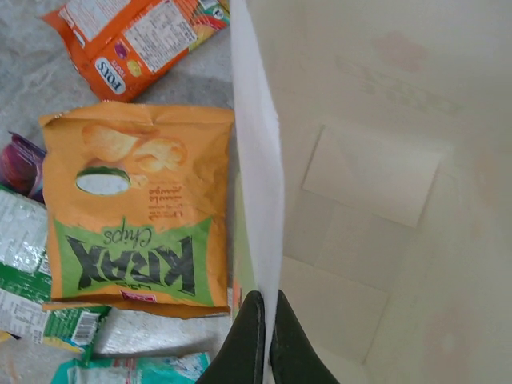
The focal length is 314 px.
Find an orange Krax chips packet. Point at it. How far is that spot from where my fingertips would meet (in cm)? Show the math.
Where the fingertips would meet: pixel (265, 306), depth ≈ 9.5 cm
Orange Krax chips packet: pixel (140, 208), depth ≈ 24.9 cm
Ahead = object depth − fingertip depth = 24.9 − 9.5 = 15.4 cm
Right of the fingertips ≈ -9.6 cm
Down from the fingertips ≈ -2.2 cm
Distance = √(ahead² + right² + down²) = √(15.4² + (-9.6)² + (-2.2)²) = 18.3 cm
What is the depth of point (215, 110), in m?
0.263
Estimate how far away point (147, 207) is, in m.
0.249
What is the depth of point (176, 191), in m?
0.249
